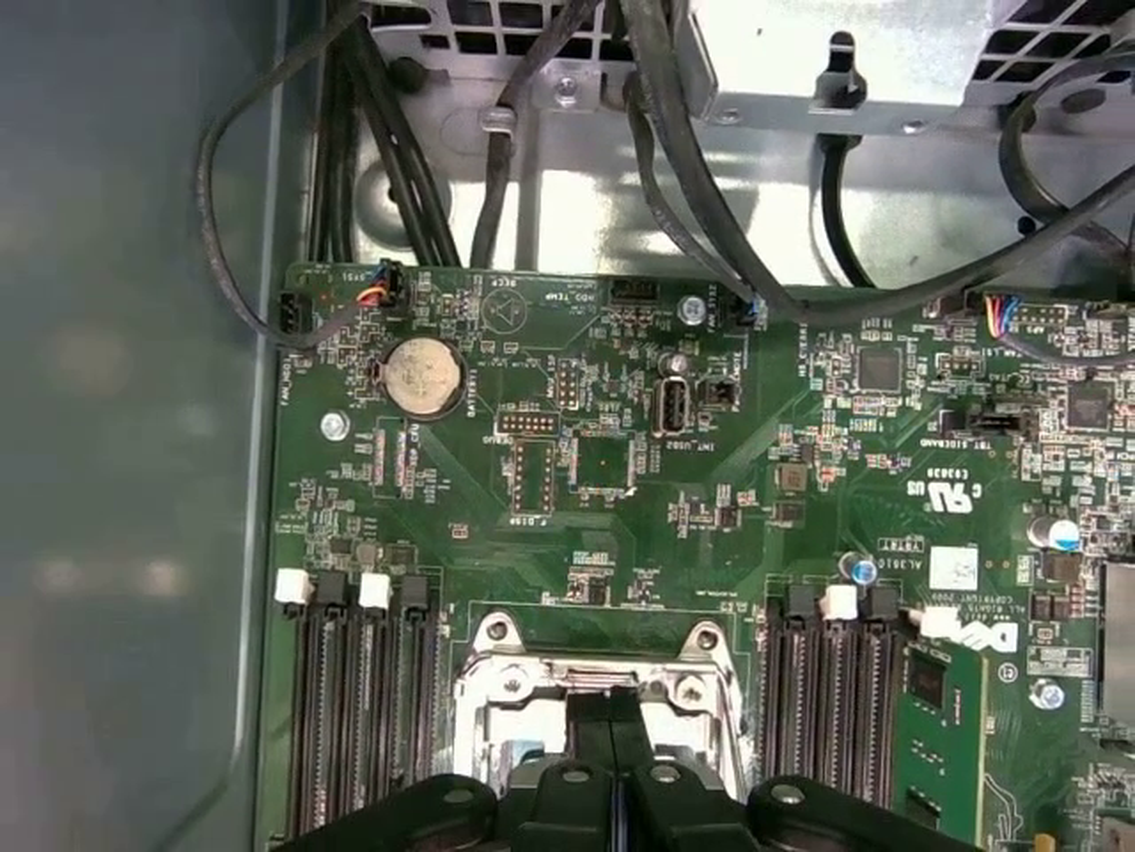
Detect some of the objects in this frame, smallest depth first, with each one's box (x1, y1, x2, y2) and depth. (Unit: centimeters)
1. black cable: [622, 0, 1135, 325], 12.1 cm
2. black cable: [997, 334, 1135, 369], 17.3 cm
3. black USB port: [654, 376, 692, 437], 17.8 cm
4. black cable: [998, 48, 1135, 264], 17.9 cm
5. black memory slot: [851, 625, 901, 808], 18.3 cm
6. black memory slot: [812, 623, 858, 792], 18.4 cm
7. black memory slot: [287, 612, 319, 838], 18.4 cm
8. black memory slot: [365, 612, 401, 804], 18.5 cm
9. black memory slot: [406, 607, 438, 783], 18.5 cm
10. black memory slot: [757, 619, 784, 777], 18.5 cm
11. green motherboard: [259, 264, 1135, 850], 18.9 cm
12. black cable: [356, 21, 461, 268], 19.4 cm
13. black cable: [346, 21, 440, 266], 19.9 cm
14. black cable: [818, 135, 876, 289], 20.0 cm
15. black cable: [470, 0, 599, 268], 20.5 cm
16. black cable: [328, 62, 358, 263], 20.6 cm

